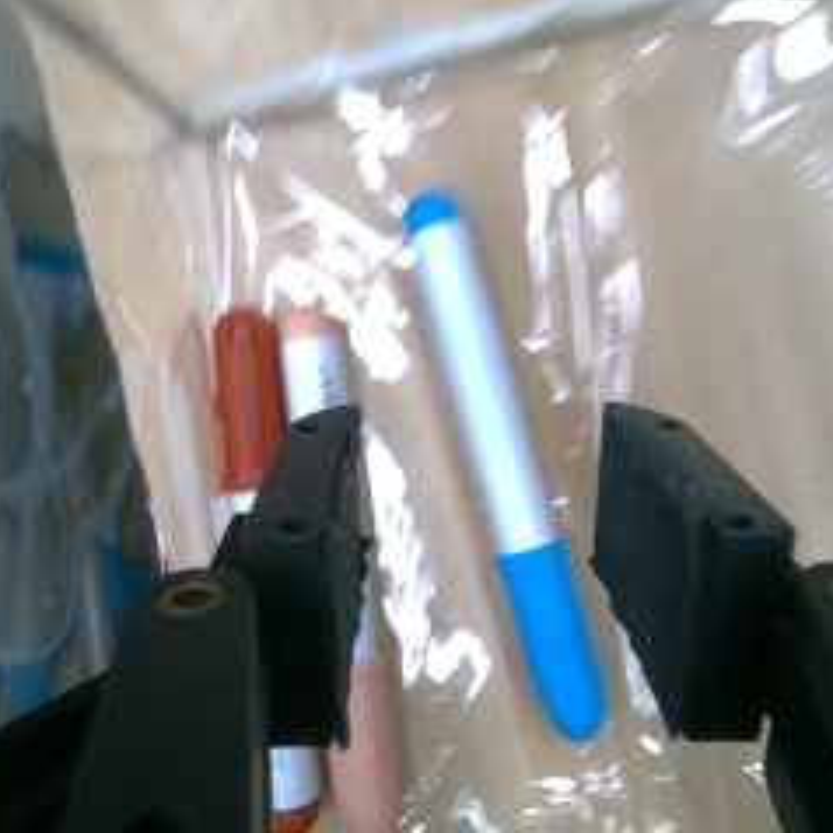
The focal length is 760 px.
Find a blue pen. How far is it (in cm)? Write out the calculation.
Pixel: (498, 467)
Endpoints: (425, 193), (584, 740)
Size in the image = sqrt((584 - 425)^2 + (740 - 193)^2) = 570 px
Actual size: about 13.7 cm
Depth = focal length * actual size / size in the image = 760 * 13.7 / 570 = 18.3 cm
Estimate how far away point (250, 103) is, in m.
0.204
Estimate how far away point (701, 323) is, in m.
0.185
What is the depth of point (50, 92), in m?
0.218
